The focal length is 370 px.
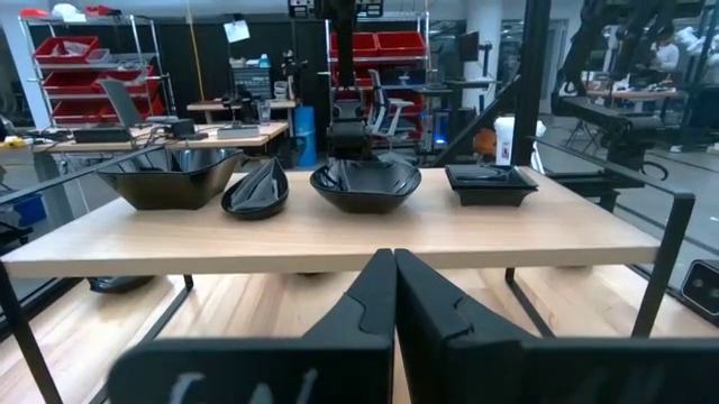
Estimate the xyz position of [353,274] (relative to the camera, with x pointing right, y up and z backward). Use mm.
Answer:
(-12, -88, -467)

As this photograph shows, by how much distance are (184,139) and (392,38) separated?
110.26 inches

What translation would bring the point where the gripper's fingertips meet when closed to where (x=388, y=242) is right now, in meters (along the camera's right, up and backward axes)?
(0.006, -0.004, -0.114)

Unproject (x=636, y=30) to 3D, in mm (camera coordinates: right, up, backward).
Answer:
(582, 372, -765)

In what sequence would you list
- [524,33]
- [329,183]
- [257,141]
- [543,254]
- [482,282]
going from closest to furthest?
[543,254] < [329,183] < [482,282] < [524,33] < [257,141]

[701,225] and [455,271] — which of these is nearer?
[455,271]

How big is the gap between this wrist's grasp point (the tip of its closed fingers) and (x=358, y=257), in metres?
0.10

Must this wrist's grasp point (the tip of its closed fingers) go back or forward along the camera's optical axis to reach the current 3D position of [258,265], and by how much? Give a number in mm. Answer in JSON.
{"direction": "forward", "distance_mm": 103}

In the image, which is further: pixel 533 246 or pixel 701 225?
pixel 701 225

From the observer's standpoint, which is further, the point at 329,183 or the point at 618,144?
the point at 618,144

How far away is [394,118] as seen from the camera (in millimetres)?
3893

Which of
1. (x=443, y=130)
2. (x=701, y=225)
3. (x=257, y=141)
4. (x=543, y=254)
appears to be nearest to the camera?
(x=543, y=254)

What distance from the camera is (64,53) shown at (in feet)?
12.71

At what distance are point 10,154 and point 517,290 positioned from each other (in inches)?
97.01

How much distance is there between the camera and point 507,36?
12.400ft

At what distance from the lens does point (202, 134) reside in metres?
1.93

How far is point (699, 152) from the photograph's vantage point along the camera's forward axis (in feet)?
13.97

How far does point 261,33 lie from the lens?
4.15 metres

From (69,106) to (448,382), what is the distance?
5.19 meters

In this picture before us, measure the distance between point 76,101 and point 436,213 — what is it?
4.99 meters

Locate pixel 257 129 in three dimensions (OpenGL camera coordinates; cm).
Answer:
(-57.9, 42.1, -201.1)

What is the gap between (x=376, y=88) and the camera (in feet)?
12.56

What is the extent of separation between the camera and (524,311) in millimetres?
388

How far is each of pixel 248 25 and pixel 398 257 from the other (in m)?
4.72

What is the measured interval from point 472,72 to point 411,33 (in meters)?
0.79

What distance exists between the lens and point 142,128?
232.8 cm

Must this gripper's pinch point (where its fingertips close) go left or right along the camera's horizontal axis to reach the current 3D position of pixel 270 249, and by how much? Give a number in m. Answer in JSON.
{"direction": "left", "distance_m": 0.065}
